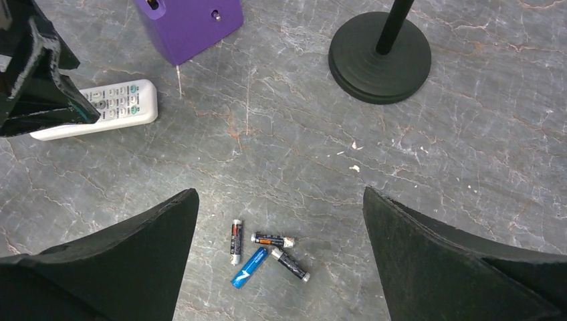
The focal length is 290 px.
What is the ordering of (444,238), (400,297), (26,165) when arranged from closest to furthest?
(444,238) < (400,297) < (26,165)

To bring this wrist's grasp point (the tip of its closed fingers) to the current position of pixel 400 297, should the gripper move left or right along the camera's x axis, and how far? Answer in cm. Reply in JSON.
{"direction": "right", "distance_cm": 4.4}

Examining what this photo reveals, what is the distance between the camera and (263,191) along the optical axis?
299 mm

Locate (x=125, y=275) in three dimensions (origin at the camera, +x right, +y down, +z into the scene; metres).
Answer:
(-0.044, 0.032, 0.081)

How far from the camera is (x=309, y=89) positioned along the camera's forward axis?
32.9cm

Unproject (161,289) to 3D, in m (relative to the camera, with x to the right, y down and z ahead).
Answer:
(-0.044, 0.047, 0.105)

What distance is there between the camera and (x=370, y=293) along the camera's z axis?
0.272m

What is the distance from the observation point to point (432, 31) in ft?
1.140

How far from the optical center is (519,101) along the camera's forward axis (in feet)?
1.054

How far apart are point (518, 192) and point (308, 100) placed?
23.8cm

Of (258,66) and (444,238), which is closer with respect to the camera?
(444,238)

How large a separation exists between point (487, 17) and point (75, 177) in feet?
1.684

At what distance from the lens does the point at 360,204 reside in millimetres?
294

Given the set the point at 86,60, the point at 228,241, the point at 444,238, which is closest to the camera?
the point at 444,238

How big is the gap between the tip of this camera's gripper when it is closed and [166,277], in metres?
0.064

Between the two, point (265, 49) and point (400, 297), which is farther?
point (265, 49)

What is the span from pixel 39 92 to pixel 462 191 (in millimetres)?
381

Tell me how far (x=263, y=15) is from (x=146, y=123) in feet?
0.632

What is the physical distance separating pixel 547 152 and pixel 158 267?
1.274 feet

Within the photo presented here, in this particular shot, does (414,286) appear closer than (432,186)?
Yes

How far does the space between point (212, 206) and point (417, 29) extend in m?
0.302

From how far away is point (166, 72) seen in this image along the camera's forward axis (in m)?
0.339

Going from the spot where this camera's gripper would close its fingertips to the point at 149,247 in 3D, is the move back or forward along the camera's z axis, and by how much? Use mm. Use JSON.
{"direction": "back", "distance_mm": 54}

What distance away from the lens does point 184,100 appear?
328 mm

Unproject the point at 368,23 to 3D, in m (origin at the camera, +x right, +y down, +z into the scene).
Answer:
(0.100, -0.160, 0.332)

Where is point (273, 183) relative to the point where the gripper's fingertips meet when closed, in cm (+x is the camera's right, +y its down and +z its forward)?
(-0.8, 0.6, 15.2)

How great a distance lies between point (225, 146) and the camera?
0.313m
